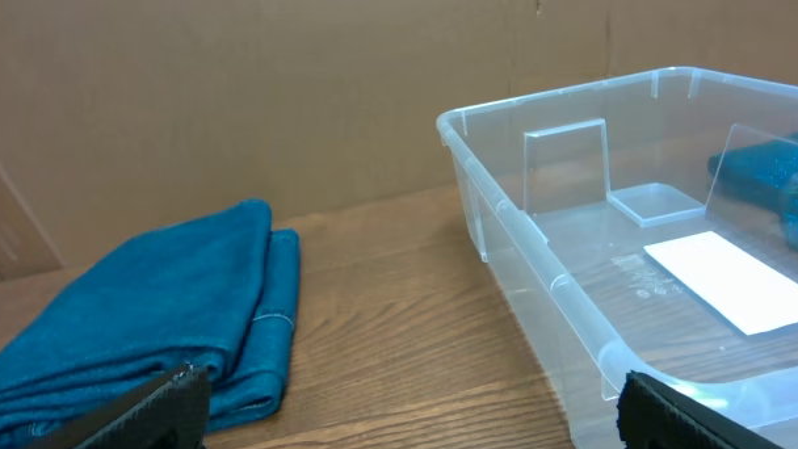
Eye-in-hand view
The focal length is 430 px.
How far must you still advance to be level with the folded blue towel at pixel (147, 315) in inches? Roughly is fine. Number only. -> 9
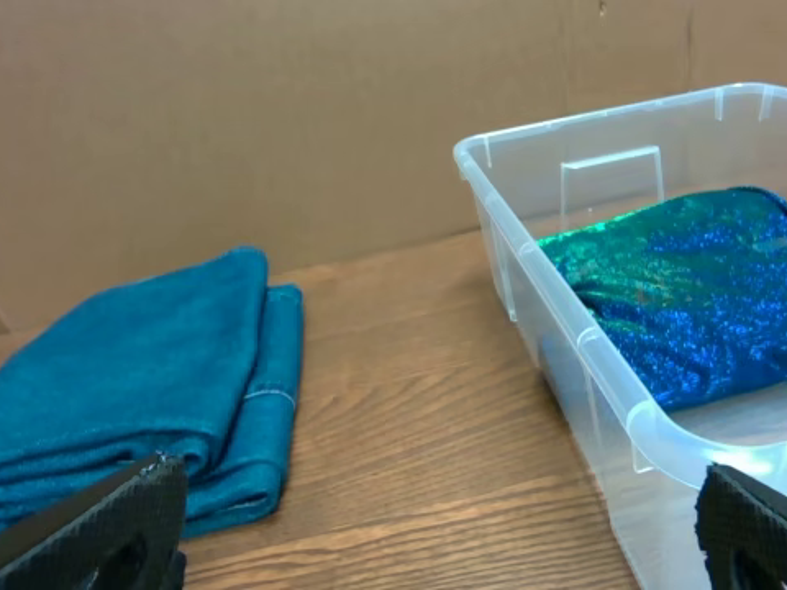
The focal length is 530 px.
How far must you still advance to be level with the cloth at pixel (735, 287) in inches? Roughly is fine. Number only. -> 9
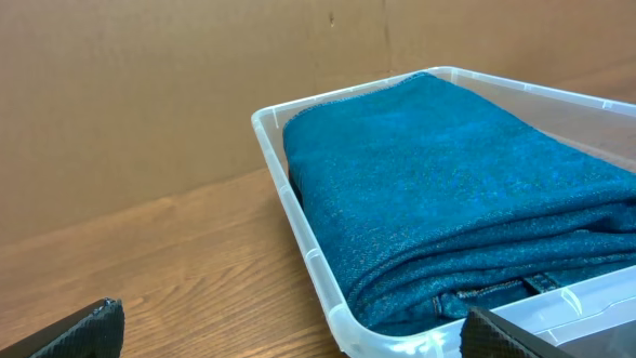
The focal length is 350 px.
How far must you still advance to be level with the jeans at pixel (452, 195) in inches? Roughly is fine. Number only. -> 5
